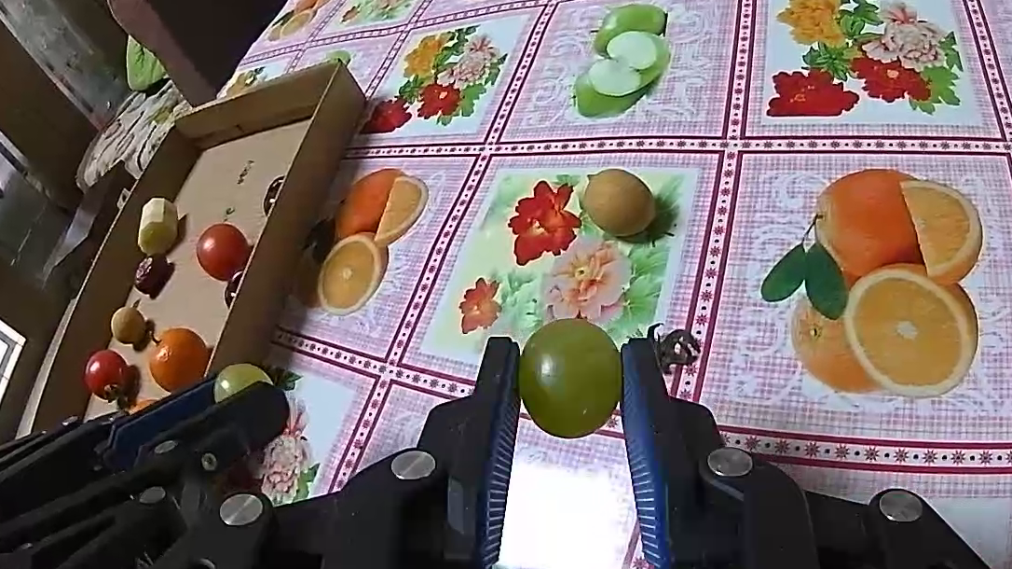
If the robot picked up the small yellow fruit at (614, 199) and carried it over to the green fruit at (567, 363), would it move up or down in the image? Down
The box at (288, 127) won't move. To reach it, does the green fruit at (567, 363) go up or down in the image? Up
Is the box at (288, 127) to the right of the small yellow fruit at (614, 199) or to the left of it, in the image? Left
Horizontally in the image, is the small yellow fruit at (614, 199) on the left or the right of the red tomato at (221, 244)? Right
Is the small yellow fruit at (614, 199) too wide for gripper fingers that max out at 5cm? Write 1 for yes and 0 for no. 0
Compared with the small yellow fruit at (614, 199), is the box at (288, 127) closer to the camera or farther from it? Farther
Horizontally in the image, is the red tomato at (221, 244) on the left or the right of the green fruit at (567, 363)? Left
If the green fruit at (567, 363) stays put, does the box at (288, 127) need a nudge closer to the camera or farther from the camera to meet it? Closer
